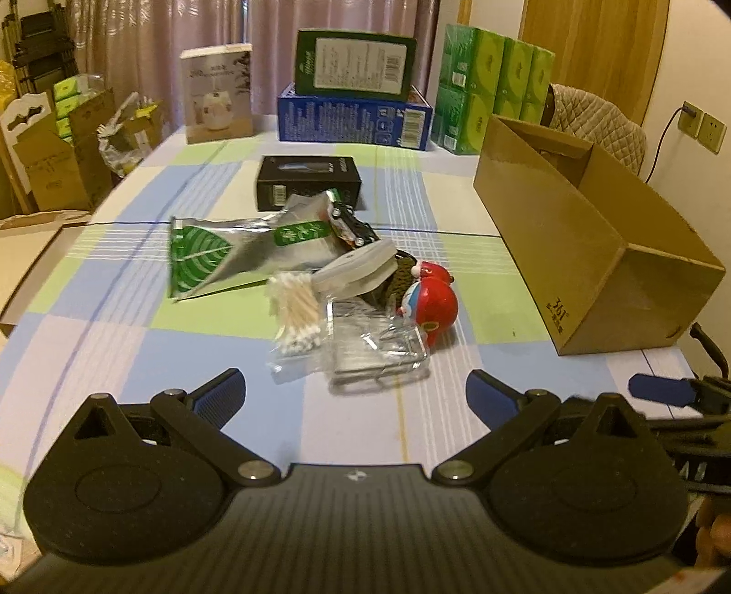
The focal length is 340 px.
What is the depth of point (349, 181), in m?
0.399
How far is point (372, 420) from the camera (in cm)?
23.0
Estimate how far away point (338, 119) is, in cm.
56.0
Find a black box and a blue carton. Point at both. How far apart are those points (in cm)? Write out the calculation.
Black box: pixel (298, 174), depth ≈ 40.1 cm
Blue carton: pixel (310, 118), depth ≈ 55.8 cm
Gap in the image plane ≈ 16.6 cm
Depth gap = 55.8 − 40.1 = 15.7 cm
Distance = √(gap in the image plane² + depth gap²) = √(16.6² + 15.7²) = 22.8 cm
